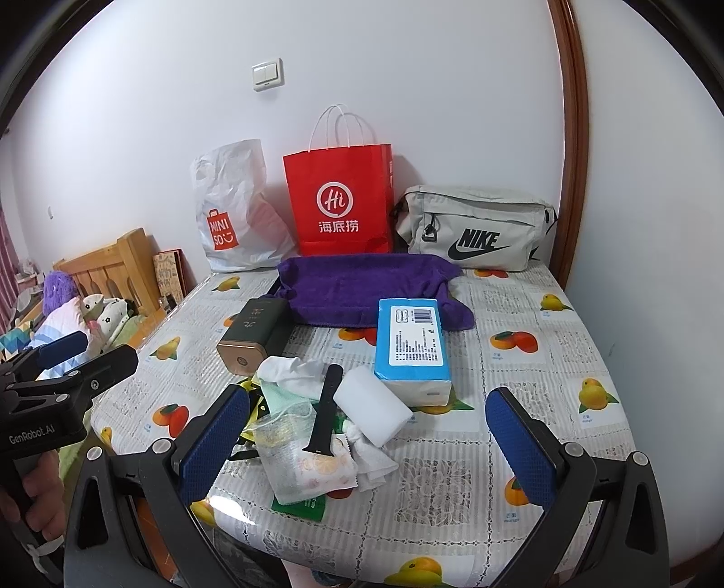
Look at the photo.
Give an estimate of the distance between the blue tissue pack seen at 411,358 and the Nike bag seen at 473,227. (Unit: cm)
I'd say 37 centimeters.
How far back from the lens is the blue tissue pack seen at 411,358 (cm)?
Roughly 32 centimeters from the viewpoint.
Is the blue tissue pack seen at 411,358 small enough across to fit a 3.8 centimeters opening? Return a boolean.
False
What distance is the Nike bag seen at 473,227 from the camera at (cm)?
It's about 56 centimeters away.
